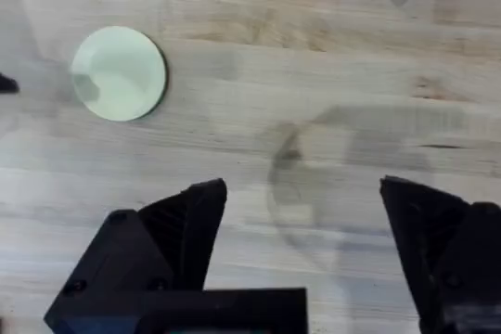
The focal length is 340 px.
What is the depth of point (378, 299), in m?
0.440
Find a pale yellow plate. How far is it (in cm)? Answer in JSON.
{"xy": [118, 70], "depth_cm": 42.2}
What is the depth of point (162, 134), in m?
0.428
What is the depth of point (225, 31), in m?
0.418
